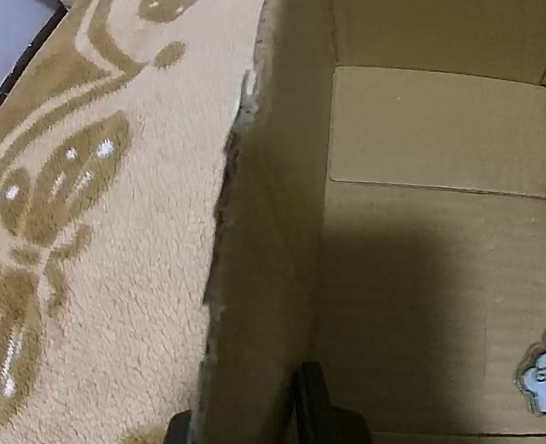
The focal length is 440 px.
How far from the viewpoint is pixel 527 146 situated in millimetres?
178

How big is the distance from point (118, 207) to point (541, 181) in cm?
20.6

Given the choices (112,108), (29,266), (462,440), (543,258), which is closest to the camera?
(462,440)

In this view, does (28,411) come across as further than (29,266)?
No

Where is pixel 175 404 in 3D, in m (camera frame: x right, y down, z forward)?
(-0.040, 0.074, 0.167)

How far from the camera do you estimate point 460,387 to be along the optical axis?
143mm

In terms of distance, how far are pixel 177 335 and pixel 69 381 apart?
0.062m

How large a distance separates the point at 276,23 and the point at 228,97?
0.499 ft

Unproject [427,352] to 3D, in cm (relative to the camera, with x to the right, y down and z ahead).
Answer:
(5.7, 4.7, 15.1)

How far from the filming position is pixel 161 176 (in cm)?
22.2

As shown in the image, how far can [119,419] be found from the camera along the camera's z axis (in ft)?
0.556

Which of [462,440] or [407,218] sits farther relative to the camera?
[407,218]

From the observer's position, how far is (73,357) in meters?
0.189

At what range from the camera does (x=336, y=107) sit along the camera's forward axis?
0.662 feet

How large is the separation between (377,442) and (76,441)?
13.3cm

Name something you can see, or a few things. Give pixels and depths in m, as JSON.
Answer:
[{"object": "cardboard box", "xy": [452, 139], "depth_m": 0.186}]

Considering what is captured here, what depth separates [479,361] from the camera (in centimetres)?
14.5

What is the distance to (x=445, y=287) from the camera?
16.0cm
